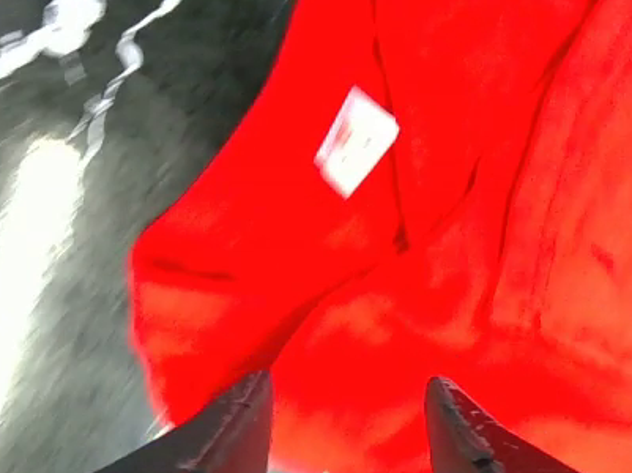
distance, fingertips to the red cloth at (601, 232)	13.4 cm
